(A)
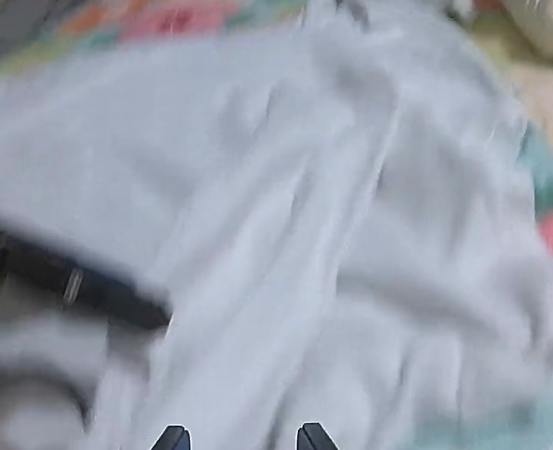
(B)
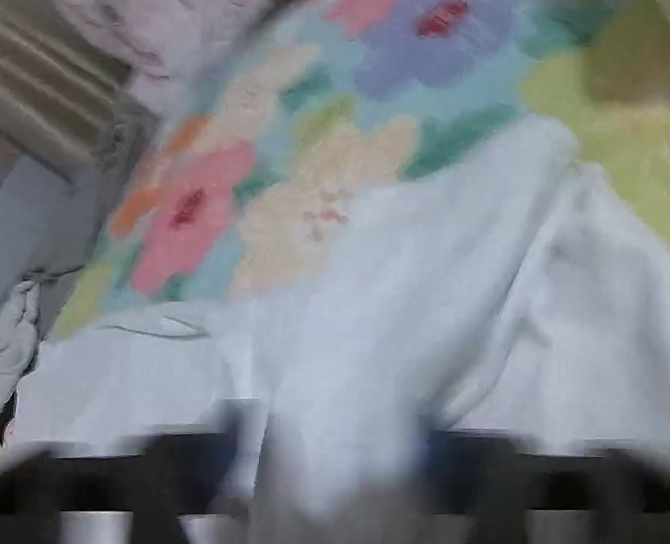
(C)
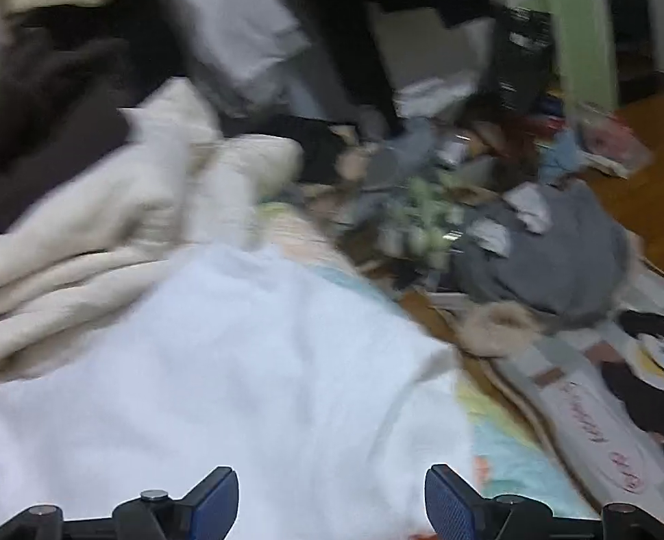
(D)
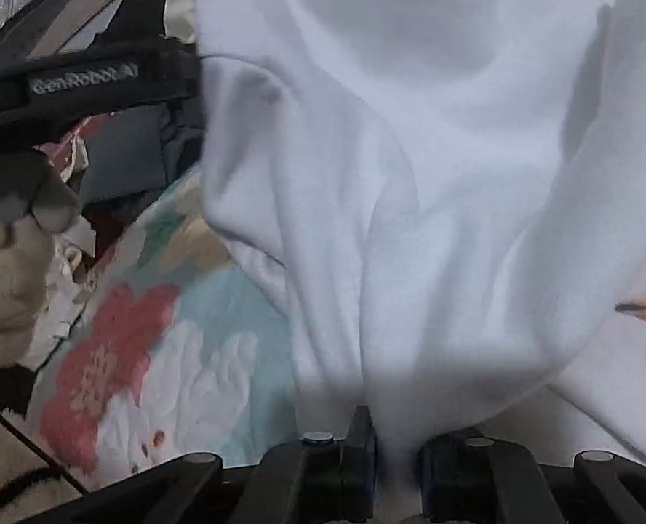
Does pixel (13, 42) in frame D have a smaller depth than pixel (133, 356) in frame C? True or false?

false

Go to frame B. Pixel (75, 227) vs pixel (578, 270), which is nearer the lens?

pixel (578, 270)

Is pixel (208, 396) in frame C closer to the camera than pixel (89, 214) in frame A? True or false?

true

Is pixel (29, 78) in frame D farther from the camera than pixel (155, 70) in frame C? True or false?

false

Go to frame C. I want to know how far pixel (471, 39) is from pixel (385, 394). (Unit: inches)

58.7

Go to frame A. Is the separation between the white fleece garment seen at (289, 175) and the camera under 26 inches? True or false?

true

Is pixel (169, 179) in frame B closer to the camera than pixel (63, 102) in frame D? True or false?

false

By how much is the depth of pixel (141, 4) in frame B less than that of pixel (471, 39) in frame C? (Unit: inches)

28.6

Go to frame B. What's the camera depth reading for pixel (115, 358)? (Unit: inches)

16.0

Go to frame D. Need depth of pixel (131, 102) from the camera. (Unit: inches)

6.8

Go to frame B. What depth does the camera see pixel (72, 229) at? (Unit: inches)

27.4

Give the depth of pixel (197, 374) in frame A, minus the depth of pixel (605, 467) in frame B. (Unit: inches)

7.0

